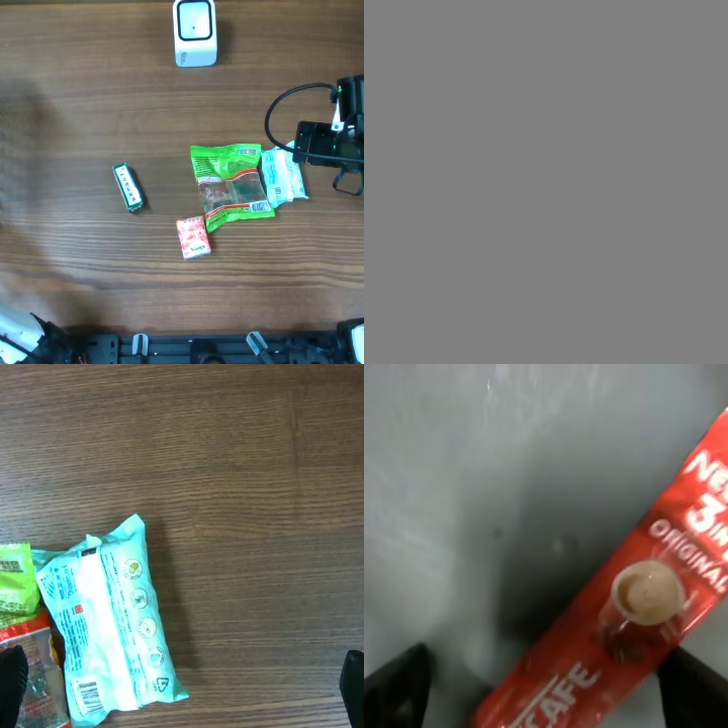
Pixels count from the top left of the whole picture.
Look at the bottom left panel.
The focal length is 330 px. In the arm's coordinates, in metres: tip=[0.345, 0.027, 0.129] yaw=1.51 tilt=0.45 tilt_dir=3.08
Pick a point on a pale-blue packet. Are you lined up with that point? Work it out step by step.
Pale-blue packet: pixel (111, 628)
Where the gripper would land: (184, 598)
Gap right in the image ≈ -0.046 m
Gap up in the image ≈ -0.015 m
Image right, in the arm's axes = (cos(yaw), sin(yaw)) = (cos(1.51), sin(1.51)) = (0.061, 0.998)
Image up, in the arm's axes = (-sin(yaw), cos(yaw)) = (-0.998, 0.061)
Move = gap right × image right + gap up × image up = -0.046 × (0.061, 0.998) + (-0.015) × (-0.998, 0.061) = (0.012, -0.047) m
Goal = tip + move = (0.345, 0.027) + (0.012, -0.047) = (0.357, -0.020) m
Distance to move = √(0.012² + (-0.047)²) = 0.049 m
Lined up (within 0.02 m)? 0.049 ≥ 0.02, so no
